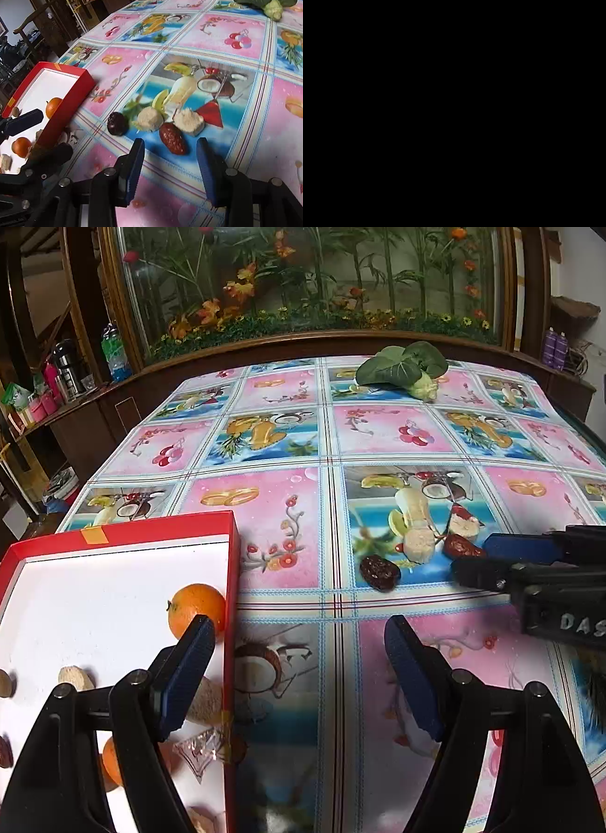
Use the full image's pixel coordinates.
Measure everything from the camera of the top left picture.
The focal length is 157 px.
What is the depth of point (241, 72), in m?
0.16
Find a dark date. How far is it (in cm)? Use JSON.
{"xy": [117, 124], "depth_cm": 14.6}
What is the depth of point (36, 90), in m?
0.26
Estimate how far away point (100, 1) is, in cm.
161.1
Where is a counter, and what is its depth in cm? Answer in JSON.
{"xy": [298, 139], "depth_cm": 10.1}
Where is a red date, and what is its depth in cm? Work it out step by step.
Location: (173, 138)
Opposite edges: (162, 125), (186, 154)
Size in pixels = √((186 - 162)² + (154 - 125)²) = 38 px
True size ≈ 3.2 cm
Distance = focal length · true size / size in pixels = 157 · 3.2 / 38 = 13.2 cm
